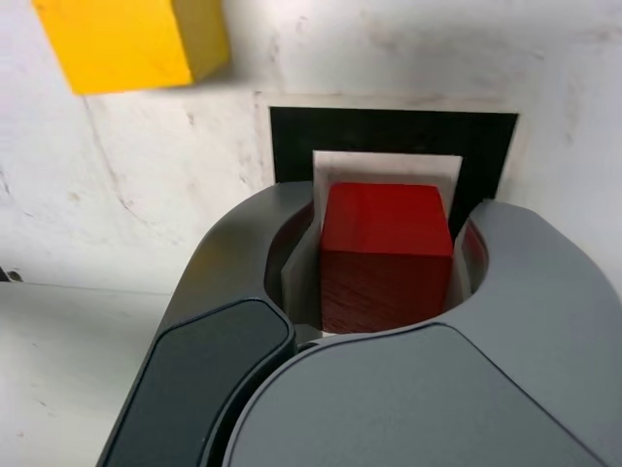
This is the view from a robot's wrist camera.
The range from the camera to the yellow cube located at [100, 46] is 108 mm.
